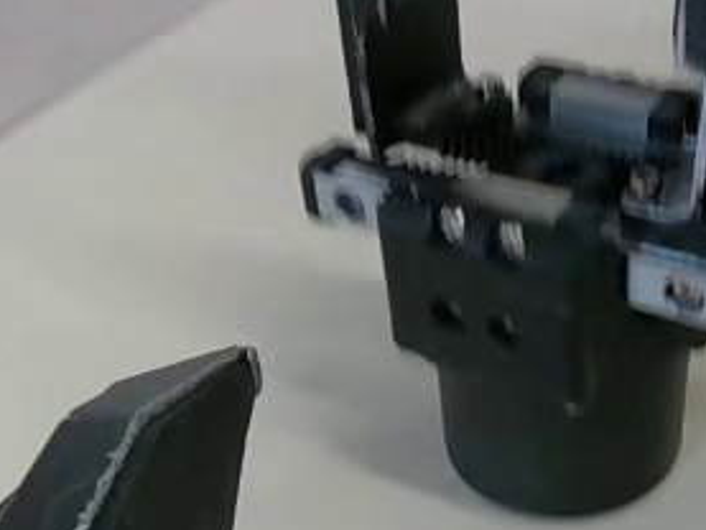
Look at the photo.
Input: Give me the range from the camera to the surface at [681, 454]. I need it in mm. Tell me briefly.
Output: Estimated at 187mm.
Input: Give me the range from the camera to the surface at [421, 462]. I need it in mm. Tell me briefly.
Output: Estimated at 195mm.
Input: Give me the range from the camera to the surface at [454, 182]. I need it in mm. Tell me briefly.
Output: Estimated at 157mm.
